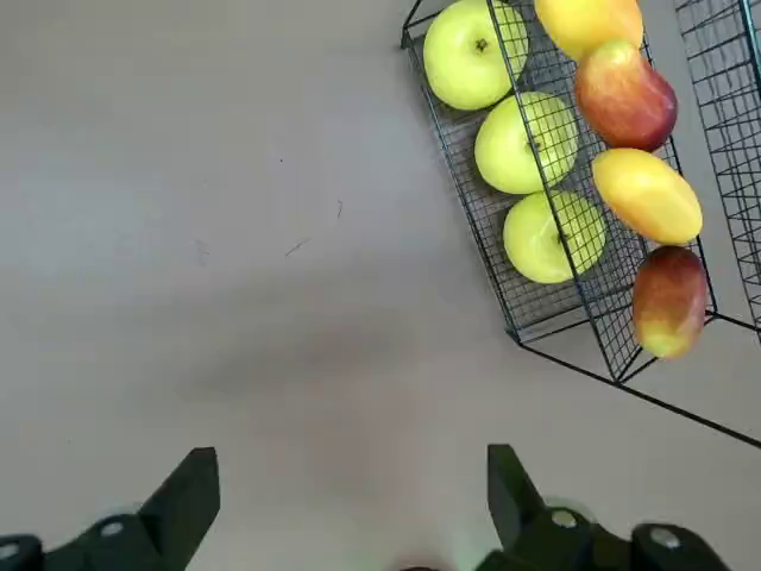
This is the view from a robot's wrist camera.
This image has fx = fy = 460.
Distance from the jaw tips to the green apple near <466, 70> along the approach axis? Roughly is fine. Approx. 35 centimetres.
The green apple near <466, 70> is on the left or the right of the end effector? I'd say right.
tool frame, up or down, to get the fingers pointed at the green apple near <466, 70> Move up.
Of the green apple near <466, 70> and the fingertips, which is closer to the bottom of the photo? The fingertips are nearer the bottom of the photo than the green apple near <466, 70>.
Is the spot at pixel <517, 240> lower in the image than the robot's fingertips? No.
